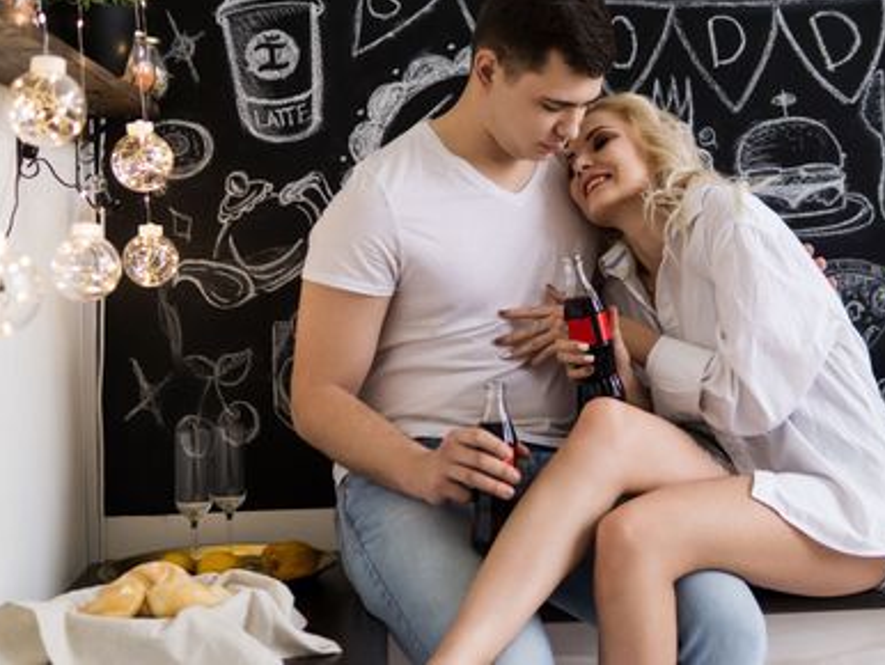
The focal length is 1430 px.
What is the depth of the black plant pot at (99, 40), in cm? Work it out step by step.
Edges: (49, 28), (135, 28)
Actual size ≈ 11.4 cm
Size in the image = 135 - 49 = 86 px
Depth = focal length * actual size / size in the image = 1430 * 11.4 / 86 = 189.6 cm
